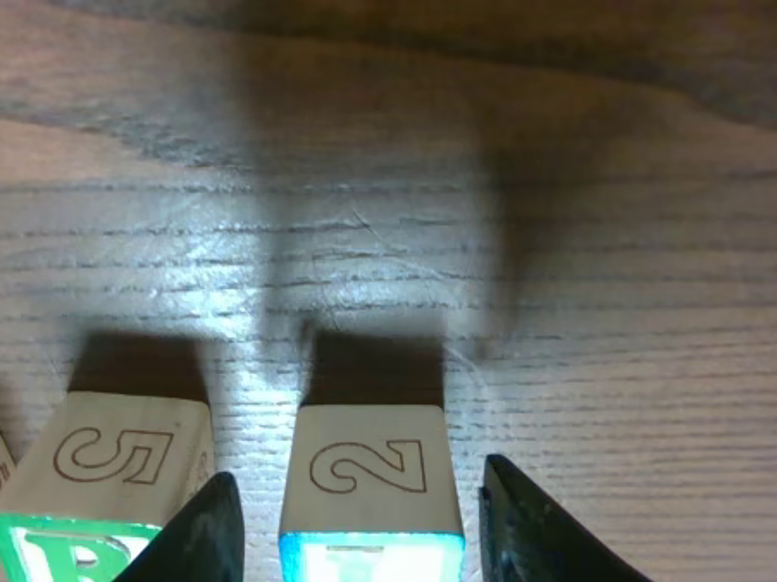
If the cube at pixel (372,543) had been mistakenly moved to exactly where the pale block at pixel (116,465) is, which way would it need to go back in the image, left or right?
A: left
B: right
B
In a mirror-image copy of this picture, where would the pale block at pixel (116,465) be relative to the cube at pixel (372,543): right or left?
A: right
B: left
A
